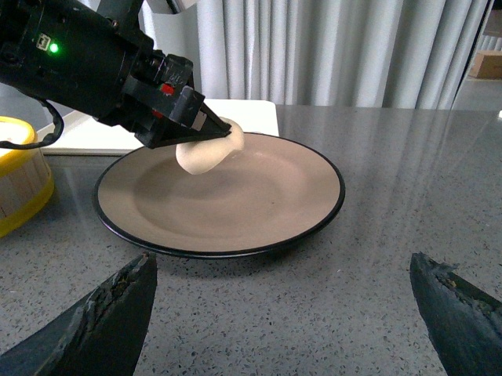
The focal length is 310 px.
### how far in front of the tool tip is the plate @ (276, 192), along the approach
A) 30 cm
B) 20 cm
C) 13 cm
B

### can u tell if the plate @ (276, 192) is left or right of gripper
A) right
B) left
A

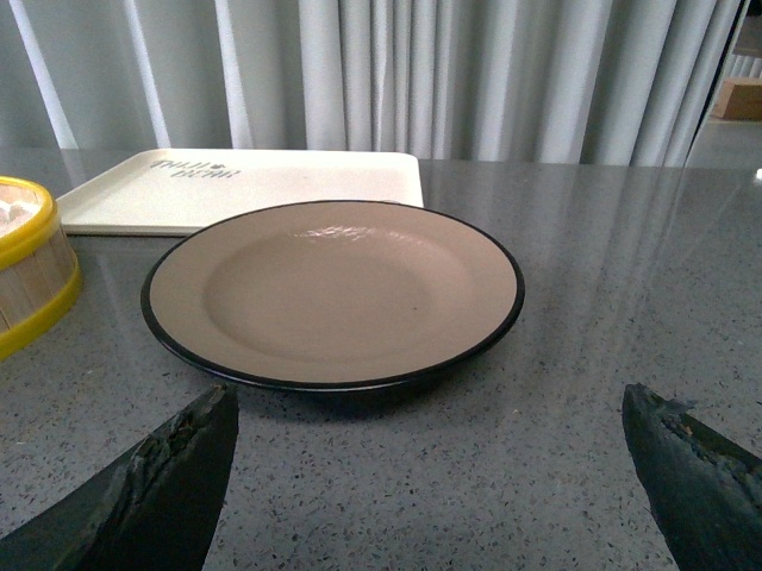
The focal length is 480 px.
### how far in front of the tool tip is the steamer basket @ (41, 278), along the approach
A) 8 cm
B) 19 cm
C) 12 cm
B

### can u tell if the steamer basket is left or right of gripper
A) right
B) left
B

